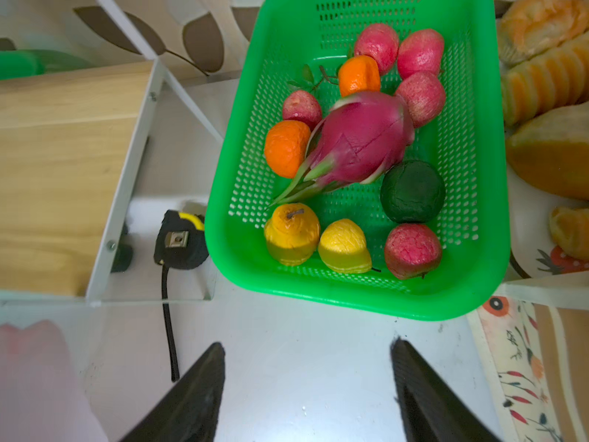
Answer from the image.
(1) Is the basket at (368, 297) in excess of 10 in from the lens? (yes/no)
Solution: No
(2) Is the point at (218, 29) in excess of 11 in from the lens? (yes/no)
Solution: Yes
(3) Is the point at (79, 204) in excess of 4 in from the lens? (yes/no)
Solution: Yes
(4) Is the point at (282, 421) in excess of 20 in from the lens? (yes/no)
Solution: No
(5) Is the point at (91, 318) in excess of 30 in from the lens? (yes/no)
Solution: No
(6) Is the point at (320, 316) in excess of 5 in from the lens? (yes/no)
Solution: Yes
